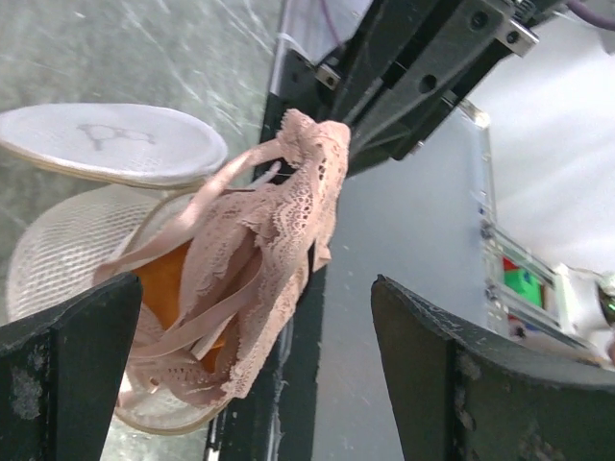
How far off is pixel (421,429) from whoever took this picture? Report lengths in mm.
102 mm.

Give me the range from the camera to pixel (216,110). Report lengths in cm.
The camera is 44.6 cm from pixel (216,110).

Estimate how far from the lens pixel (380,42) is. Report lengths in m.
Maybe 0.204 m.

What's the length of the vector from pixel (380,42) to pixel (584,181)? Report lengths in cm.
It's about 171.7 cm.

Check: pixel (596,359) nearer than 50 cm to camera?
nope

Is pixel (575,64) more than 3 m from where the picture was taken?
nope

